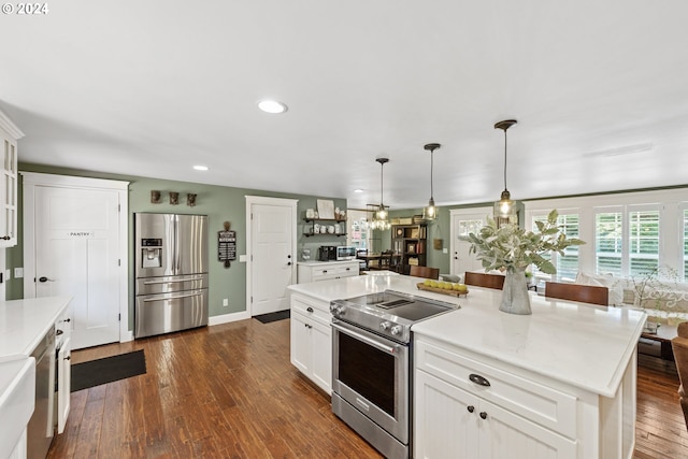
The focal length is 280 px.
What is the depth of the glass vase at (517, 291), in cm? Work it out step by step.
Endpoints: (516, 267), (516, 314)
Real size: about 32.5 cm
Apparent size = 314 - 267 = 47 px
Depth = focal length * real size / apparent size = 280 * 32.5 / 47 = 193.6 cm
